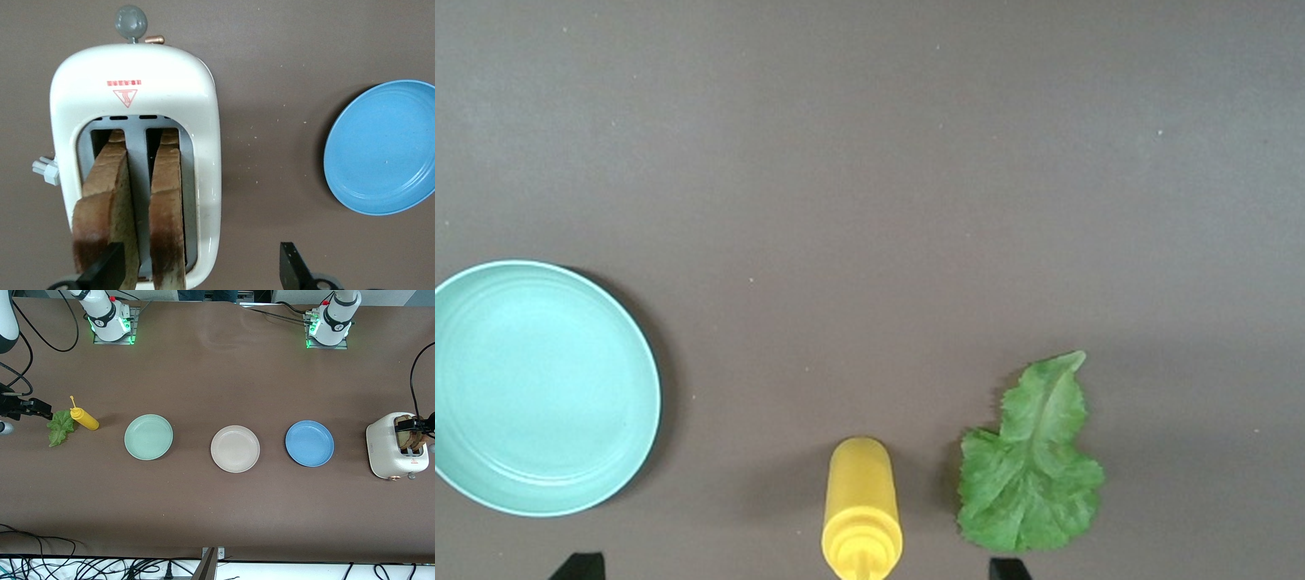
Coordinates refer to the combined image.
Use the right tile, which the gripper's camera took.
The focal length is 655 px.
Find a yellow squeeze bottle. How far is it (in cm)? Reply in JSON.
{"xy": [862, 509], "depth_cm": 38.3}
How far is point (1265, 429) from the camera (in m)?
0.506
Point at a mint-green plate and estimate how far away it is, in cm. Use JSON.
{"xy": [528, 385], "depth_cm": 50.5}
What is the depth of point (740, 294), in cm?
49.4
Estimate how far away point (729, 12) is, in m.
0.457
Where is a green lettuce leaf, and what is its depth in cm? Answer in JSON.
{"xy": [1029, 467], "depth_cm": 50.3}
